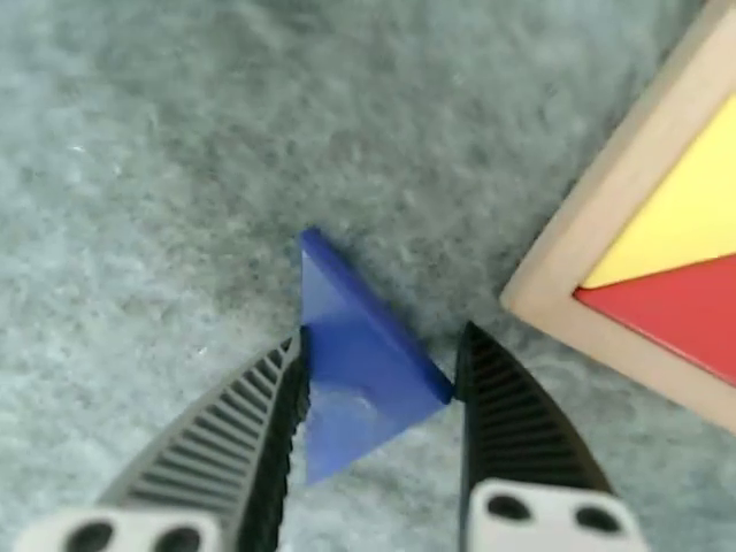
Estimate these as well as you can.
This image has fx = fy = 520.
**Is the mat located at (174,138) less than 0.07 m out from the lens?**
No.

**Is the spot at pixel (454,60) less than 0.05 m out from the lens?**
No.

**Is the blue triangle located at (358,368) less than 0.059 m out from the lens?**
No.

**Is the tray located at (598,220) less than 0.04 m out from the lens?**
No.

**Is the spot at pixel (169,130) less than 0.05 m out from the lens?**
No.

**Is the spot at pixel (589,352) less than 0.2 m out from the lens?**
Yes.

